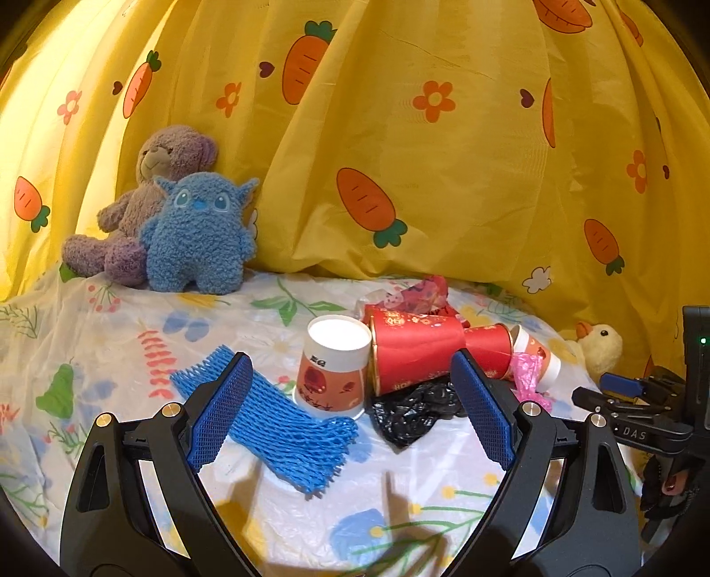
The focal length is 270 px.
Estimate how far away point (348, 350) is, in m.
0.196
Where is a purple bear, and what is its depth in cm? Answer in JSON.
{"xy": [150, 199], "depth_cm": 40.3}
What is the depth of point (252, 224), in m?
0.428
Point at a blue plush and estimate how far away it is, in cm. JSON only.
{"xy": [199, 235], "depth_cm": 34.8}
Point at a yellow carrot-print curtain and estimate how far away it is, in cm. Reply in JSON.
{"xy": [399, 132], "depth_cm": 41.1}
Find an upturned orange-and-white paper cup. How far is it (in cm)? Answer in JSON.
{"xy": [335, 363], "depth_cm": 19.5}
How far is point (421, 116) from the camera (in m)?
0.391
